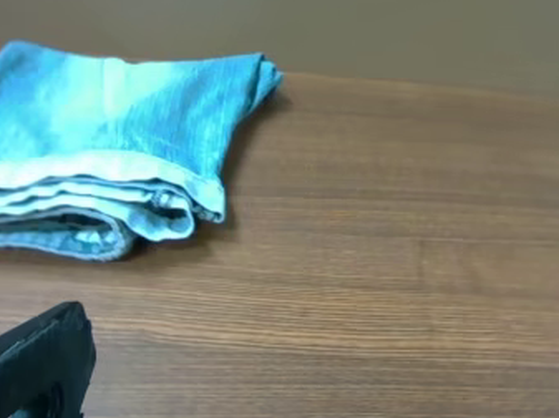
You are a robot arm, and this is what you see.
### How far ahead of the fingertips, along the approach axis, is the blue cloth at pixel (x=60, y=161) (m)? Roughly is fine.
Approx. 0.22 m

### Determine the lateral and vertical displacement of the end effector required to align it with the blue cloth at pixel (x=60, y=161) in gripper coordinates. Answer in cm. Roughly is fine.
Left 18 cm and down 9 cm

